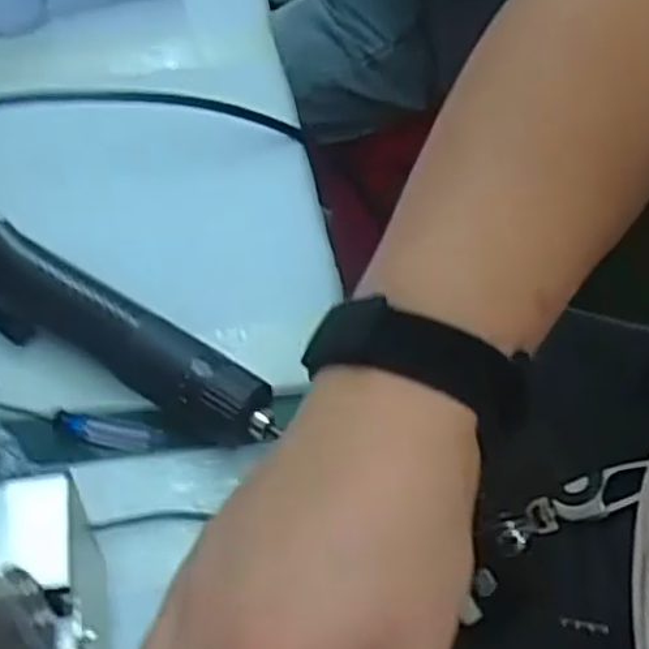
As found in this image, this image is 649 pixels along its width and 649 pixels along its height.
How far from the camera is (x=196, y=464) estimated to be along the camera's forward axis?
0.37 m

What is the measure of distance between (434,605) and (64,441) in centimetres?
20.1

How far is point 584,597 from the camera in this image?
1.352 feet

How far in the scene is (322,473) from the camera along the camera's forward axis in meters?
0.25

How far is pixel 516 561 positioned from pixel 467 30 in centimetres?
57.5

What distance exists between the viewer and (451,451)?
25.7cm

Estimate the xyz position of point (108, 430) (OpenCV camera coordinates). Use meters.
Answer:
(-0.098, 0.049, 0.380)

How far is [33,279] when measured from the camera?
0.39 meters

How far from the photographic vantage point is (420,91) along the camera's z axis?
88.0cm

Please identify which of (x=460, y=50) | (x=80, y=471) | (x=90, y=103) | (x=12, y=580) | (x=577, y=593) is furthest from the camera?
(x=460, y=50)

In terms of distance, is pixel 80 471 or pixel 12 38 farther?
pixel 12 38

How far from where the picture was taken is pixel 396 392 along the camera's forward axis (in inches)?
10.17

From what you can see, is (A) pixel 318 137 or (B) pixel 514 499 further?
(A) pixel 318 137

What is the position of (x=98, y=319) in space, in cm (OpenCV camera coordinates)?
(-10.3, -0.2, 38.1)

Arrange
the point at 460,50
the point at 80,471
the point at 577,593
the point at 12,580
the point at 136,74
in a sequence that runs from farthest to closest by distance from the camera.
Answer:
the point at 460,50 → the point at 136,74 → the point at 577,593 → the point at 80,471 → the point at 12,580

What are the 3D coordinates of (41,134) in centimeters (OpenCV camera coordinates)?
(-16.0, -10.6, 47.1)

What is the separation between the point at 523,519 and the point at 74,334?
24.1cm

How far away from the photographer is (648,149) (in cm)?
31.2

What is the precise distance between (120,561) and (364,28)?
0.64 meters

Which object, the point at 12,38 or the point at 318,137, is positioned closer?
the point at 12,38

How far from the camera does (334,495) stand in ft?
0.81

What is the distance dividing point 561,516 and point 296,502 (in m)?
0.23

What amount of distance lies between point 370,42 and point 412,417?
0.65 meters
